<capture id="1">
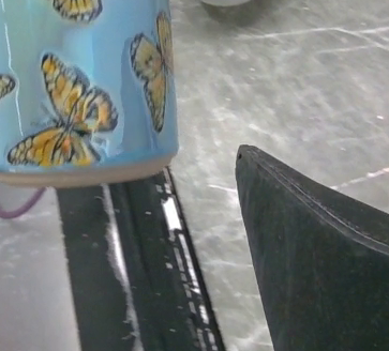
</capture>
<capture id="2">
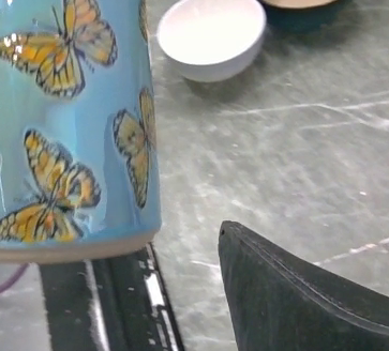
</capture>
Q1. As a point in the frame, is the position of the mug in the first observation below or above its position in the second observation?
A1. Above

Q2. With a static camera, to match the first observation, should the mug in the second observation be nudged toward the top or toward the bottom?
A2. Toward the top

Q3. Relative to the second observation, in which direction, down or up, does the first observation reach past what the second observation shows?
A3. Down

